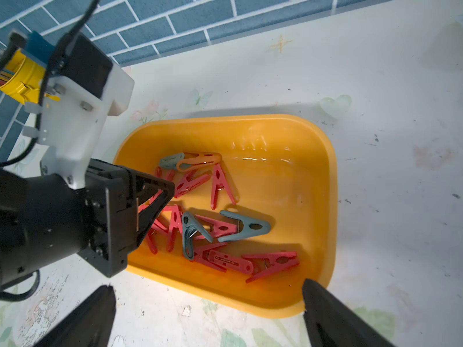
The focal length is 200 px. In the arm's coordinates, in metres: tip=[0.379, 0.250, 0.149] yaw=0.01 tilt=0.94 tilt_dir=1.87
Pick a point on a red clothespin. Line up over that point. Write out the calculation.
Red clothespin: pixel (286, 257)
Where the gripper would land: (248, 282)
Error right in the picture ≈ 0.039 m
Error up in the picture ≈ 0.024 m
Picture right, in the arm's axes = (cos(yaw), sin(yaw)) = (cos(0.01), sin(0.01)) = (1.000, 0.010)
Picture up, in the arm's axes = (-sin(yaw), cos(yaw)) = (-0.010, 1.000)
Move = error right · picture right + error up · picture up = 0.039 · (1.000, 0.010) + 0.024 · (-0.010, 1.000) = (0.039, 0.024) m
Goal = tip + move = (0.379, 0.250) + (0.039, 0.024) = (0.418, 0.274) m
Length of the move = √(0.039² + 0.024²) = 0.046 m
Lined up to begin with (within 0.02 m)? 0.046 ≥ 0.02, so no
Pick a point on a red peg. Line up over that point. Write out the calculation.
Red peg: pixel (187, 183)
Where the gripper would land: (248, 282)
Error right in the picture ≈ -0.075 m
Error up in the picture ≈ 0.115 m
Picture right, in the arm's axes = (cos(yaw), sin(yaw)) = (cos(0.01), sin(0.01)) = (1.000, 0.010)
Picture up, in the arm's axes = (-sin(yaw), cos(yaw)) = (-0.010, 1.000)
Move = error right · picture right + error up · picture up = -0.075 · (1.000, 0.010) + 0.115 · (-0.010, 1.000) = (-0.076, 0.114) m
Goal = tip + move = (0.379, 0.250) + (-0.076, 0.114) = (0.303, 0.364) m
Length of the move = √((-0.076)² + 0.114²) = 0.137 m
Lined up to begin with (within 0.02 m)? 0.137 ≥ 0.02, so no
